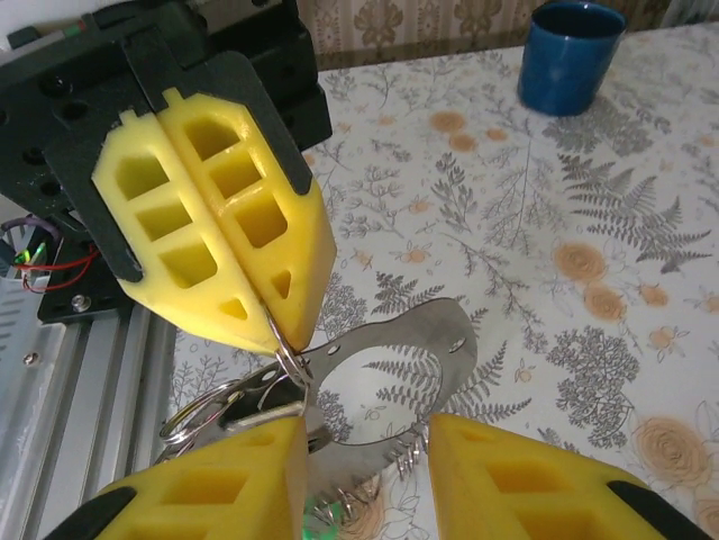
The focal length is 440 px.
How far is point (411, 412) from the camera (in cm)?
28.4
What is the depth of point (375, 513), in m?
0.248
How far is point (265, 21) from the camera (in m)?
0.132
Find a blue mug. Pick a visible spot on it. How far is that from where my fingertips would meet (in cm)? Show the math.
Where the fingertips would meet: pixel (368, 437), depth: about 9.3 cm
Blue mug: pixel (573, 39), depth: about 40.4 cm
Forward = object depth - fingertip depth = 40.4 - 9.3 = 31.1 cm
Right of the fingertips: about 19.5 cm
Down from the fingertips: about -24.9 cm
Straight-line distance = sqrt(forward^2 + right^2 + down^2) = sqrt(31.1^2 + 19.5^2 + (-24.9)^2) = 44.4 cm
